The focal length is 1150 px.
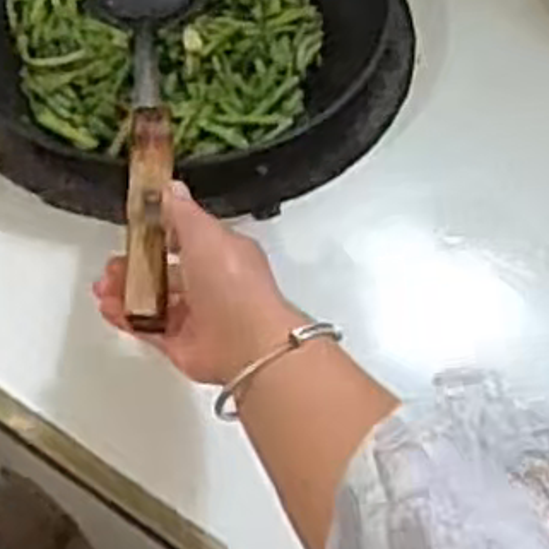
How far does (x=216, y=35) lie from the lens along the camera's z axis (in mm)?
868

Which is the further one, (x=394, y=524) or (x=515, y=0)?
(x=515, y=0)

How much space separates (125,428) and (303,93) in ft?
0.910

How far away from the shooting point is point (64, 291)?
761mm

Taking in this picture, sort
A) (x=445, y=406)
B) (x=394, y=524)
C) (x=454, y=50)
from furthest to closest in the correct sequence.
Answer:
(x=454, y=50)
(x=445, y=406)
(x=394, y=524)

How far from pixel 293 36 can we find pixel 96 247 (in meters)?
0.228

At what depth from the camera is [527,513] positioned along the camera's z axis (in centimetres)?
41.8

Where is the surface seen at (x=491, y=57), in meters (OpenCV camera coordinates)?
(0.165, -0.165, 0.860)

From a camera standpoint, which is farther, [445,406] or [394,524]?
[445,406]

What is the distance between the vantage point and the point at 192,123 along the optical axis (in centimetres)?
83.1

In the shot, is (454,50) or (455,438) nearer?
(455,438)

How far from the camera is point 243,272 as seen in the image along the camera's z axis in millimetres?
608

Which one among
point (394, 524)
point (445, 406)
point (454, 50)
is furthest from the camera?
point (454, 50)

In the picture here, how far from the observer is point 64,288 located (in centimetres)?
76.2

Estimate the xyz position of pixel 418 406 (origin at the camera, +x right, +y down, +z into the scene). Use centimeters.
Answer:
(5.6, 5.1, 45.5)

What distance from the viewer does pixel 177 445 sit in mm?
716

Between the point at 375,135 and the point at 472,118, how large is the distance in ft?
0.249

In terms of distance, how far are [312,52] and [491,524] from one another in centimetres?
53.0

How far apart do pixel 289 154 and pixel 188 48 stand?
12.0 cm

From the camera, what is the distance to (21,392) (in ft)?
2.397

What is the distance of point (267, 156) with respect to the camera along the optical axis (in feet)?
2.722

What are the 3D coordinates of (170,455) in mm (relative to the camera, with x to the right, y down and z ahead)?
(-63, 108, 715)

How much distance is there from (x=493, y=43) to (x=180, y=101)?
0.798 feet
